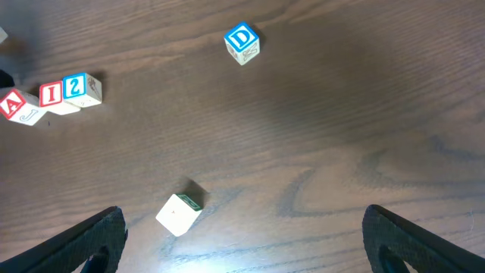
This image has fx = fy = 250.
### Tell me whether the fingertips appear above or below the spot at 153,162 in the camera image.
Below

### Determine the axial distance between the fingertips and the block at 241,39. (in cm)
Roughly 22.4 cm

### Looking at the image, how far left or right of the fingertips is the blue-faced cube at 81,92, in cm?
18.6 cm left

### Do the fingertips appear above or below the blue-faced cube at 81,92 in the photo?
Below

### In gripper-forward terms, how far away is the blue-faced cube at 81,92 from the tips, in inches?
Roughly 8.1 in

